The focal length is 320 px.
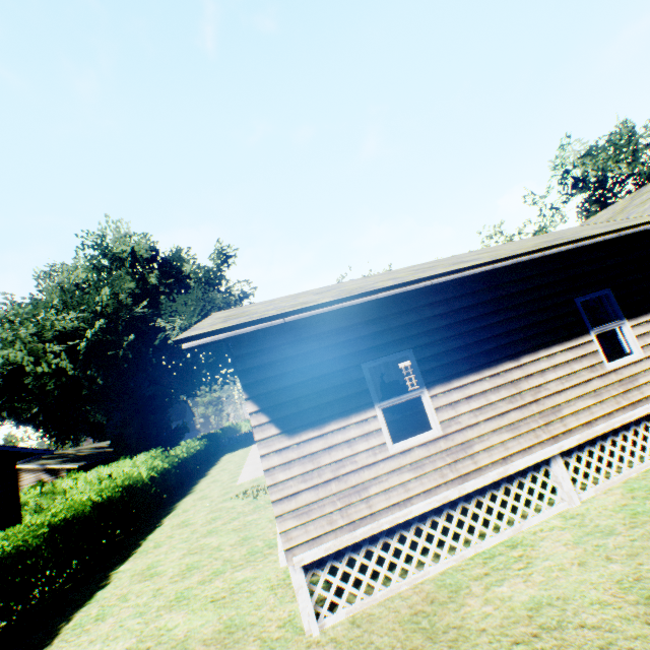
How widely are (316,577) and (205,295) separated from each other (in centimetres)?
2837

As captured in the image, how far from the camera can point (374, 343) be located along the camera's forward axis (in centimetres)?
599

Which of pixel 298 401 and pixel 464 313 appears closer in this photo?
pixel 298 401

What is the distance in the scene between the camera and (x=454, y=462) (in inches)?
224

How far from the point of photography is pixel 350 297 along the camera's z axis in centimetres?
471

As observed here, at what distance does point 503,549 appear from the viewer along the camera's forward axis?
5.32 m

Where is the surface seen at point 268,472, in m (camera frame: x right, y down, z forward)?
(-0.90, 2.35, 5.16)

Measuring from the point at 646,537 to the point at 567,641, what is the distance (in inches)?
89.4

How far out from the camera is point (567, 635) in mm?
3572

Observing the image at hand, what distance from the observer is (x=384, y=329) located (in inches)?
240

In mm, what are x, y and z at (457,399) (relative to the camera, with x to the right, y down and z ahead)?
(2444, 1376, 5992)

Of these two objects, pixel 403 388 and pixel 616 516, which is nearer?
pixel 616 516

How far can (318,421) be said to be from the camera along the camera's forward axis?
5480mm

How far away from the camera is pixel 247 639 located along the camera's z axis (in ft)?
16.8

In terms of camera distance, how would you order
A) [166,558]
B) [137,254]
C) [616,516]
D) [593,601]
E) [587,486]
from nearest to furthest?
[593,601] < [616,516] < [587,486] < [166,558] < [137,254]

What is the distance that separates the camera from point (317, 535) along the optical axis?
199 inches

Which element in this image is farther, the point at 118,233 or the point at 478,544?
the point at 118,233

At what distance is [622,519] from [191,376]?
123 ft

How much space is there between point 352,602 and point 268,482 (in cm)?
236

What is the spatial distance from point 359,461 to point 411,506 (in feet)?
3.72

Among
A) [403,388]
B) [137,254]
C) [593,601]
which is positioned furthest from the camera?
[137,254]

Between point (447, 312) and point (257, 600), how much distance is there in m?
6.55

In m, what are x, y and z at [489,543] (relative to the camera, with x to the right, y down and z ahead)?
(2.79, 3.72, 5.52)
